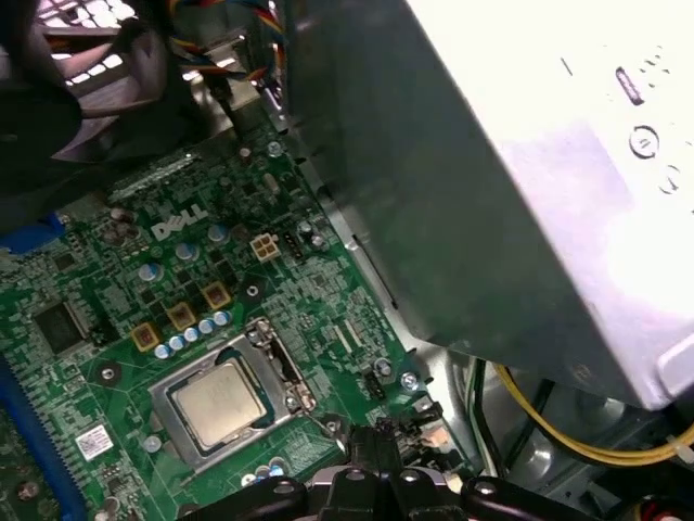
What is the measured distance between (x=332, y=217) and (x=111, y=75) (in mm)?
113

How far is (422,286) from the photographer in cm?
16.1

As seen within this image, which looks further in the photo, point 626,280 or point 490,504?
point 490,504

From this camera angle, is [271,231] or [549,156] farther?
[271,231]

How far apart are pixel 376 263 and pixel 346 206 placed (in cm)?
3.2

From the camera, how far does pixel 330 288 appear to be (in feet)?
0.692

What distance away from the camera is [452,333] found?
157 mm

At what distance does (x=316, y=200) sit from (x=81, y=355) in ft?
0.428

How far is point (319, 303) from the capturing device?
210mm

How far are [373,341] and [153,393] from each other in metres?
0.105

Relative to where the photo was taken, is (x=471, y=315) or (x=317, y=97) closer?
(x=471, y=315)

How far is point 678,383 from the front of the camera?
75 mm

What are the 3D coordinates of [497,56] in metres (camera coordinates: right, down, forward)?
(0.027, -0.037, 0.076)

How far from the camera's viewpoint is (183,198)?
206 millimetres

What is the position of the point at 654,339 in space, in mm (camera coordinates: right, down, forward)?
(54, 13, 75)

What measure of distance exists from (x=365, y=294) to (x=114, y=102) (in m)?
0.132

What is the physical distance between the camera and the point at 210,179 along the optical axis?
0.209 metres

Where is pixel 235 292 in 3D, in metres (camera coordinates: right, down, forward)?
(-0.053, 0.013, 0.205)

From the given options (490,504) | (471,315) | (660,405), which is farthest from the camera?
(471,315)

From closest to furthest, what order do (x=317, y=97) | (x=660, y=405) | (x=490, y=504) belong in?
(x=660, y=405)
(x=490, y=504)
(x=317, y=97)

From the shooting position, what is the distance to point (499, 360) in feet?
0.418

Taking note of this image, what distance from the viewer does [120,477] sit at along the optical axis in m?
0.192

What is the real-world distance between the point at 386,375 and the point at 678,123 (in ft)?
0.523
